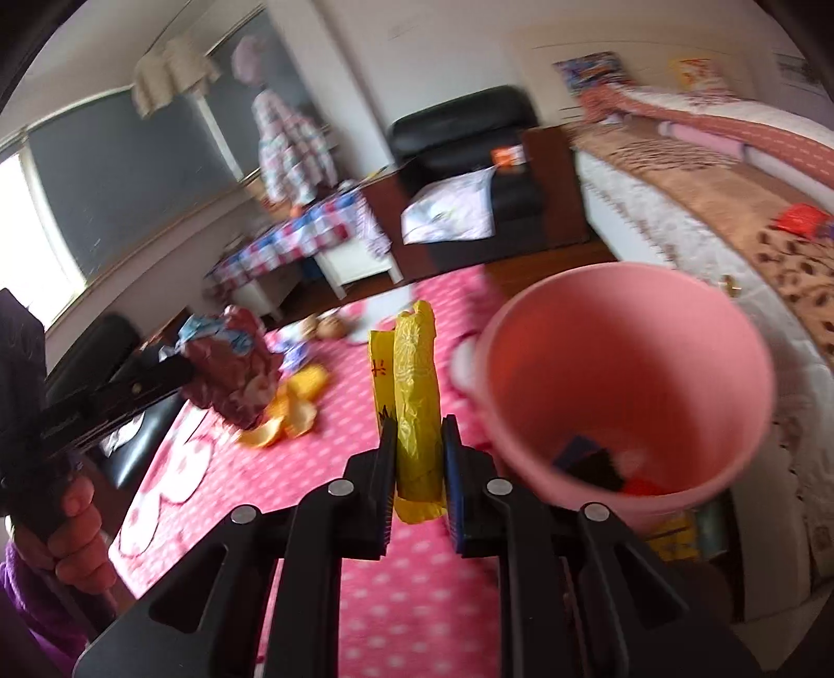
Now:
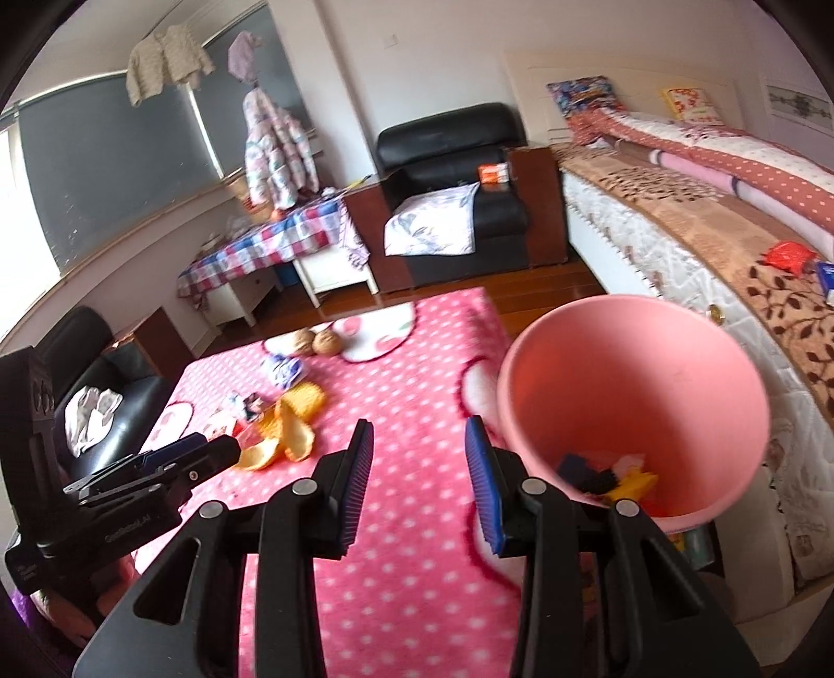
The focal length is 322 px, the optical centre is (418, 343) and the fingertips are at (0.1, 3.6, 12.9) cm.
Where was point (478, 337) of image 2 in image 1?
[473, 313]
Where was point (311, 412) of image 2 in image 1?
[315, 392]
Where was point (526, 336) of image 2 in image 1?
[510, 309]
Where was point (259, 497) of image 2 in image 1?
[264, 471]
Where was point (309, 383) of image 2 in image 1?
[314, 365]
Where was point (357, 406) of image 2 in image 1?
[357, 384]
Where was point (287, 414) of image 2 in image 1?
[292, 395]
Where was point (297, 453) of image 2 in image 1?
[298, 429]
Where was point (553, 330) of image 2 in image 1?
[541, 302]
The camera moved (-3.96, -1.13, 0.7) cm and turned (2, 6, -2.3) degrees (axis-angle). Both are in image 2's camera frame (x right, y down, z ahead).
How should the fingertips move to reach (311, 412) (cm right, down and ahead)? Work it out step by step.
Match in image 1: (315, 392)
Lens distortion: small
Corrected for the turn = (315, 392) rotated by (-2, -6, 2.3) degrees = (273, 401)
Parallax in x = 273 - 311 = -38 px
Pixels from centre = 273 - 418 = -145 px
Depth = (focal length × move right - pixels from centre × move ahead) / parallax = (322 × (-3.96) - (-145) × 0.7) / (-38) = (-1275.12 - (-101.5)) / (-38) = -1173.62 / (-38) = 30.9 cm
Right of the camera ≈ -10.8 cm
Down from the camera ≈ 7.0 cm
Offset = (right, down, depth) - fingertips = (-10.8, 7.0, 30.9) - (0.1, 3.6, 12.9) = (-10.9, 3.4, 18.0) cm
Between the fingers? no
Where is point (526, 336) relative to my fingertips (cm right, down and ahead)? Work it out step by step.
Match in image 1: (510, 309)
Lens distortion: small
Corrected for the turn = (510, 309) rotated by (-2, -6, 2.3) degrees = (475, 324)
Parallax in x = 475 - 526 = -51 px
Pixels from centre = 475 - 418 = 57 px
Depth = (focal length × move right - pixels from centre × move ahead) / parallax = (322 × (-3.96) - 57 × 0.7) / (-51) = (-1275.12 - 39.9) / (-51) = -1315.02 / (-51) = 25.8 cm
Right of the camera ≈ 9.1 cm
Down from the camera ≈ -0.6 cm
Offset = (right, down, depth) - fingertips = (9.1, -0.6, 25.8) - (0.1, 3.6, 12.9) = (9.0, -4.2, 12.9) cm
Between the fingers? no
